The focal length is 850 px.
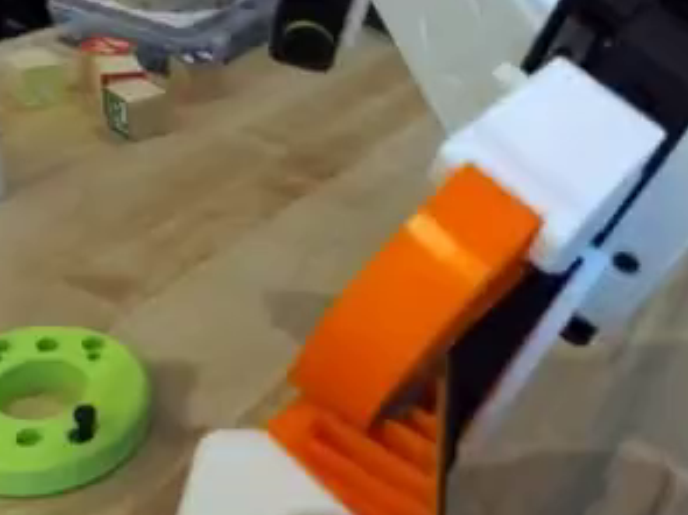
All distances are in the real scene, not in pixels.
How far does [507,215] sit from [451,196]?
1.1cm

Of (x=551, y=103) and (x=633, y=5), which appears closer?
(x=551, y=103)

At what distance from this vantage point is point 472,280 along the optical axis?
14.8 cm

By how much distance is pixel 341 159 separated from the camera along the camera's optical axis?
1.997 ft

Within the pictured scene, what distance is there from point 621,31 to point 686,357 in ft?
0.995

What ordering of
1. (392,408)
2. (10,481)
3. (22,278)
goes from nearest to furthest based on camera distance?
(392,408), (10,481), (22,278)

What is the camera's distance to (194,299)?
0.461 metres

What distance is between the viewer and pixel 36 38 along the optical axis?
72.8 centimetres

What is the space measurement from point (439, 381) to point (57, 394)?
0.899ft

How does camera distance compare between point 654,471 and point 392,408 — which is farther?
point 654,471

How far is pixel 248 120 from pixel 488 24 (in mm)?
407

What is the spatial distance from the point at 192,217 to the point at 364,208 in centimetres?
10.9

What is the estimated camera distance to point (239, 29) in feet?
2.390

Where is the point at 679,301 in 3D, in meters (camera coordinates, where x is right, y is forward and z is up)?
(0.204, 0.499, -0.026)

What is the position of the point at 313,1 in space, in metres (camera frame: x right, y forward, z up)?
(-0.010, 0.315, 0.091)

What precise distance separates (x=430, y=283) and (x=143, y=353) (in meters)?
0.297

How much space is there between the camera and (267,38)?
77.5 cm

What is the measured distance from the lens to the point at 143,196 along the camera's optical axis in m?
0.542

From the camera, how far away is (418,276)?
0.150m

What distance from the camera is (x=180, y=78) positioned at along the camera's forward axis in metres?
0.664

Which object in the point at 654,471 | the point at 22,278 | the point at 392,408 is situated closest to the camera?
the point at 392,408

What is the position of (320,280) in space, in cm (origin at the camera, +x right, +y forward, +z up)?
(-1.2, 48.5, -1.4)

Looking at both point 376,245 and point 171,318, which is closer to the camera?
point 171,318
